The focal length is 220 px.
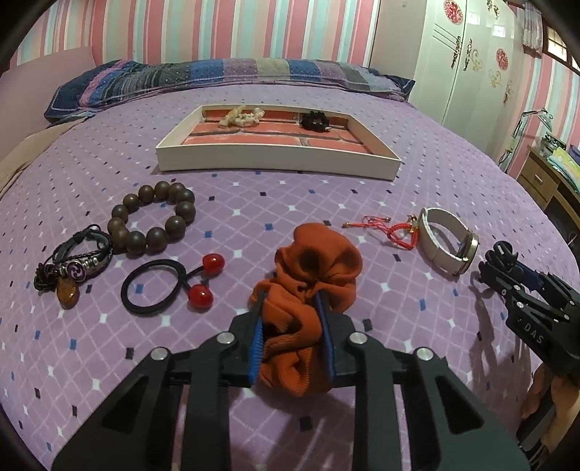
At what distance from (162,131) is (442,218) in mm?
499

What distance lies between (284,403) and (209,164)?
0.257 meters

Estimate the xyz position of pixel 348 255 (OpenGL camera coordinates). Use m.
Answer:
(0.030, -0.009, -0.112)

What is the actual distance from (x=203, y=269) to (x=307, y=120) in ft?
1.201

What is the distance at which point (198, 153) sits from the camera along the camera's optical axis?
0.788 feet

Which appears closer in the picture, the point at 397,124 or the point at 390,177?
the point at 390,177

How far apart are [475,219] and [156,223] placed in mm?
413

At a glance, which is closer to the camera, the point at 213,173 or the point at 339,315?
the point at 339,315

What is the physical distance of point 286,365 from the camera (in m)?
0.090

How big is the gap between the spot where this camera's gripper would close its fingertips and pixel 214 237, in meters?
0.087

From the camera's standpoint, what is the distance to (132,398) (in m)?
0.043

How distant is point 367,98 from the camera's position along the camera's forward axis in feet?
2.879

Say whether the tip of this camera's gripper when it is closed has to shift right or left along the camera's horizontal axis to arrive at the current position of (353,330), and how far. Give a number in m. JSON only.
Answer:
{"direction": "right", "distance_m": 0.026}

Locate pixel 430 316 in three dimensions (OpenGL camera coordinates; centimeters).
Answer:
(10.9, -6.1, -14.0)

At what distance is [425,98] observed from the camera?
1.087 m

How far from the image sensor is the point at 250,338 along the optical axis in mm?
80

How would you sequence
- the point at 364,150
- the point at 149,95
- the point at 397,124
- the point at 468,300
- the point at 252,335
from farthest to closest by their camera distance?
1. the point at 149,95
2. the point at 397,124
3. the point at 364,150
4. the point at 468,300
5. the point at 252,335

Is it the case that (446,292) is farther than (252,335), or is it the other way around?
(446,292)

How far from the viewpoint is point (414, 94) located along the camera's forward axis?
3.495ft

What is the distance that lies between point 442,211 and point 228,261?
0.222 m

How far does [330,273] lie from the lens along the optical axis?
0.113 meters

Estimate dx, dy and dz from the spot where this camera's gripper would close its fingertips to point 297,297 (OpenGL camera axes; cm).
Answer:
(0.4, 0.4, 1.9)

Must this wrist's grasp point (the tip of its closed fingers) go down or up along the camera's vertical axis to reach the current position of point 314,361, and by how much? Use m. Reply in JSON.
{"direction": "down", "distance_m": 0.021}

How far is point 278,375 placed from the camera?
87mm

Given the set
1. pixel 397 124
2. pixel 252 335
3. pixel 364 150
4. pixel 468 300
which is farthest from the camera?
pixel 397 124

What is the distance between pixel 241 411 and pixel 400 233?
0.203 m

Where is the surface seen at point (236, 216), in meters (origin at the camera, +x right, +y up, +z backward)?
(-0.049, 0.019, -0.199)
